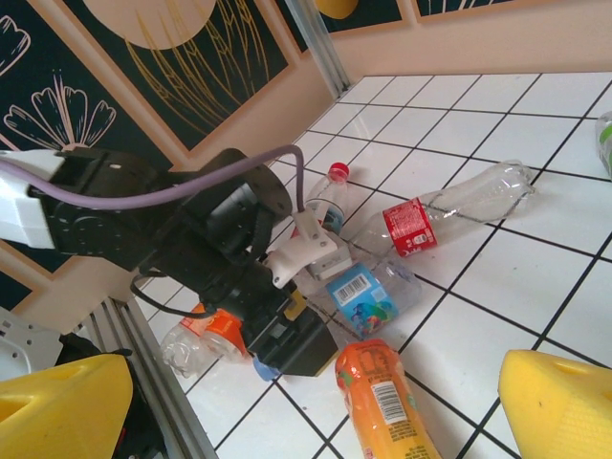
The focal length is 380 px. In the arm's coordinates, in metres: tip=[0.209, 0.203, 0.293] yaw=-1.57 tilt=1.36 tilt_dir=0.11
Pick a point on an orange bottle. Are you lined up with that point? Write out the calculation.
Orange bottle: at (373, 382)
Spot straight below the gripper: below the picture
Error right in the picture ~ -0.051 m
Error up in the picture ~ 0.113 m
Picture right, in the arm's axes = (cos(yaw), sin(yaw)) = (cos(-1.57), sin(-1.57)) = (0.001, -1.000)
Picture up, in the arm's axes = (-sin(yaw), cos(yaw)) = (1.000, 0.001)
Move = error right * picture right + error up * picture up = -0.051 * (0.001, -1.000) + 0.113 * (1.000, 0.001) = (0.113, 0.051) m
Target = tip + move = (0.209, 0.203) + (0.113, 0.051) = (0.322, 0.254) m
Length of the move = sqrt(0.113**2 + 0.051**2) = 0.124 m
Lined up (within 0.02 m)? 0.124 >= 0.02, so no
